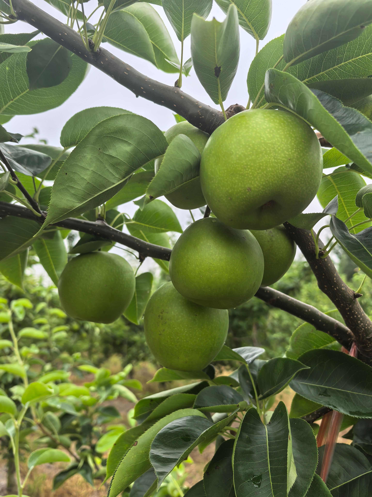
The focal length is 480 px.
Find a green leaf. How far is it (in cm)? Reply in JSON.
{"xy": [108, 152], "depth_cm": 33.1}
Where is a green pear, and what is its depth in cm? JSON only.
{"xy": [261, 168], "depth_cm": 31.6}
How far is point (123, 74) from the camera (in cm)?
40.2
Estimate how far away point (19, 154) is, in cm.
45.8
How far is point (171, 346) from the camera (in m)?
0.445
